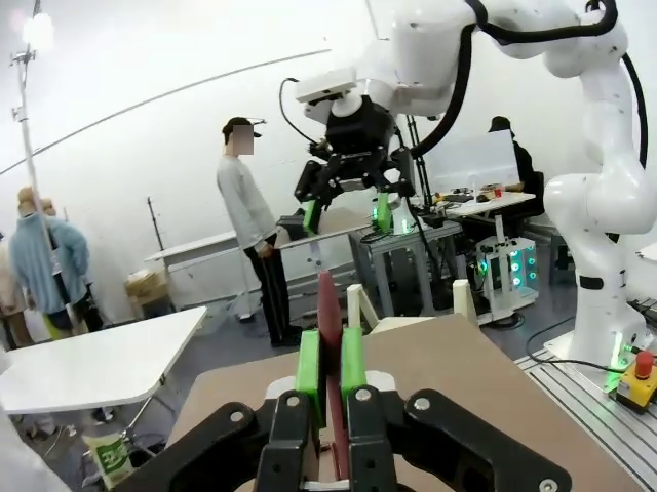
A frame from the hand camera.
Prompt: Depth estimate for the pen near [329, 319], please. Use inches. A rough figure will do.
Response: 6 in

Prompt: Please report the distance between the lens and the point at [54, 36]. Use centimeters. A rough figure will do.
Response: 335 cm

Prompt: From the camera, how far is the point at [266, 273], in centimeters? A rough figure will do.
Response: 257 cm

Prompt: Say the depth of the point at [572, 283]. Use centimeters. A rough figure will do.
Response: 251 cm

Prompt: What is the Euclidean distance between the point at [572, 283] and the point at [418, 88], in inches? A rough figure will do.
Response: 109 in

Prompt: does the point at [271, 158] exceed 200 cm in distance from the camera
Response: yes

